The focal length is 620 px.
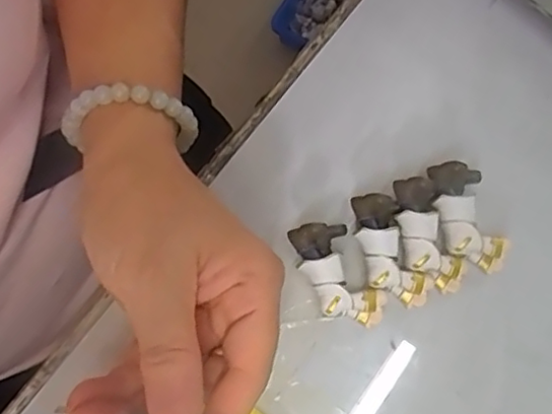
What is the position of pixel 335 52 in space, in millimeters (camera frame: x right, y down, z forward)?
(29, -76, 303)

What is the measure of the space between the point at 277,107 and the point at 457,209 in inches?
3.77

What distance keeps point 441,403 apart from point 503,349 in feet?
0.119

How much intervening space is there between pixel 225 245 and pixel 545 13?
0.602 feet

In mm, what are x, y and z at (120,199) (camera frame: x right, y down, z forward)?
(-54, -3, 221)

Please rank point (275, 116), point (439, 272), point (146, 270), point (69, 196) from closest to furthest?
point (146, 270) → point (439, 272) → point (275, 116) → point (69, 196)

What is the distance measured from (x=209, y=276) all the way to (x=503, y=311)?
5.28 inches

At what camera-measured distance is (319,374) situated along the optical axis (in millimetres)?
263

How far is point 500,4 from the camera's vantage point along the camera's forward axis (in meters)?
0.288

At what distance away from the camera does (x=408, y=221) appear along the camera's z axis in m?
0.257

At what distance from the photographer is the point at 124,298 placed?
0.710ft

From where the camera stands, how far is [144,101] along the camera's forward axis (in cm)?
25.1

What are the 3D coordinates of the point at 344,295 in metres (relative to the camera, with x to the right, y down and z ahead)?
(0.028, 0.036, 0.252)

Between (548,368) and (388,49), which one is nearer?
(548,368)

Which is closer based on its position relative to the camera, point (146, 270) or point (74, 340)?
point (146, 270)

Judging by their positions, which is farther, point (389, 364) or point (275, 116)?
point (275, 116)

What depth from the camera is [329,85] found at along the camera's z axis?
0.971ft

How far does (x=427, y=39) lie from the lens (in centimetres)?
29.8

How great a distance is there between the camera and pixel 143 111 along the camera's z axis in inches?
9.82

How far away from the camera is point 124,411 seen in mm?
222

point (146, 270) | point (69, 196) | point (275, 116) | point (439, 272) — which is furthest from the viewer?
point (69, 196)

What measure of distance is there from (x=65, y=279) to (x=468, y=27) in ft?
0.880

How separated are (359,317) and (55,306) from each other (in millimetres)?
207
